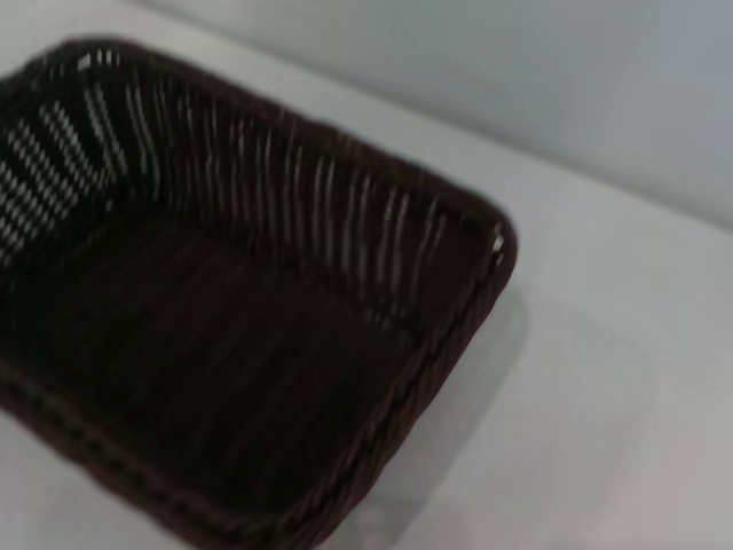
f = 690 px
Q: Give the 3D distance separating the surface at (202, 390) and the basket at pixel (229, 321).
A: 1.7 inches
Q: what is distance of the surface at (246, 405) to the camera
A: 14.0 inches
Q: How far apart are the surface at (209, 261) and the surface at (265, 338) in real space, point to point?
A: 2.7 inches
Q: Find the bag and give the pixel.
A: No bag in this image
